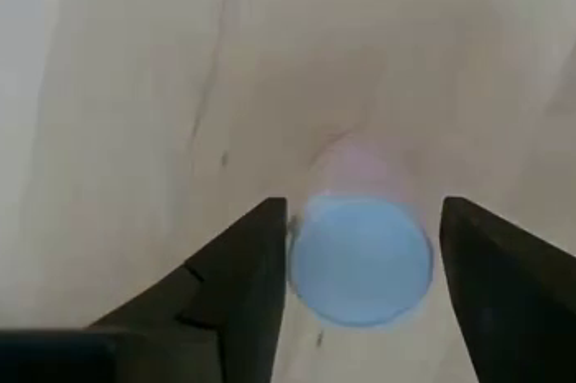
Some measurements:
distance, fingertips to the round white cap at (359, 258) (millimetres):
17
